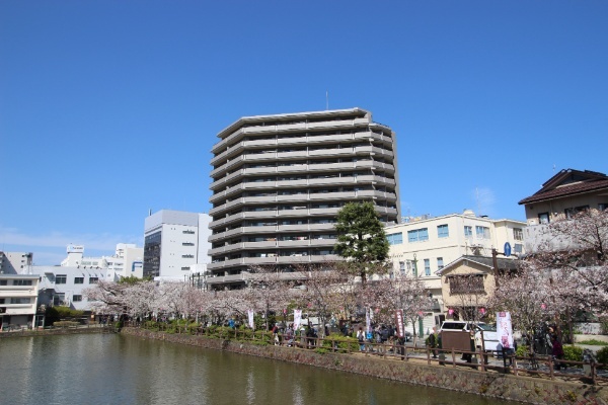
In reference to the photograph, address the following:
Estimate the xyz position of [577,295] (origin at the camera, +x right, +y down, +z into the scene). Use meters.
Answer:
(12.02, 4.08, 19.80)

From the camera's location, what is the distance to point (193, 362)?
127 ft

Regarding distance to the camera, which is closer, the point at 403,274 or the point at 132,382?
the point at 132,382

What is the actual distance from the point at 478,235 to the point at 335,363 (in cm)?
2941

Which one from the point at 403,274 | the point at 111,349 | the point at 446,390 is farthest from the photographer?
the point at 111,349

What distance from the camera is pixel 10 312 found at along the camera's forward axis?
76312mm

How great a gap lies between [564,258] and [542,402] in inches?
352

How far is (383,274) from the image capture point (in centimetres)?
5009

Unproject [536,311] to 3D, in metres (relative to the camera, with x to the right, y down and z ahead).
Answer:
(12.58, 5.89, 24.33)

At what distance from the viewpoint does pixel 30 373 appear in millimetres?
34656

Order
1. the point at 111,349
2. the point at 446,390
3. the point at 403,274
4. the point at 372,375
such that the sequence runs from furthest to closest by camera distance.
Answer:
the point at 111,349 → the point at 403,274 → the point at 372,375 → the point at 446,390

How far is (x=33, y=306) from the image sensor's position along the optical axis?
78625mm

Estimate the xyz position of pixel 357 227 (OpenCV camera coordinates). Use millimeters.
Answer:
(6124, 2858, 51781)

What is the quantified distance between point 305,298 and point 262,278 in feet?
43.1

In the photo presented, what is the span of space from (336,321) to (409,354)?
19276mm

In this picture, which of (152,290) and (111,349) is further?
(152,290)

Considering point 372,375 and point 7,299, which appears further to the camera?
point 7,299

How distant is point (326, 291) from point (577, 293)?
81.1 feet

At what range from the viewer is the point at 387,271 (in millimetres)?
48469

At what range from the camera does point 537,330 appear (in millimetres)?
26203

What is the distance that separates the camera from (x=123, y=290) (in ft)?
262

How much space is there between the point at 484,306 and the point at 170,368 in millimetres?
25217

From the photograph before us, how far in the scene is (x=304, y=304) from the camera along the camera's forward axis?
45.7 meters
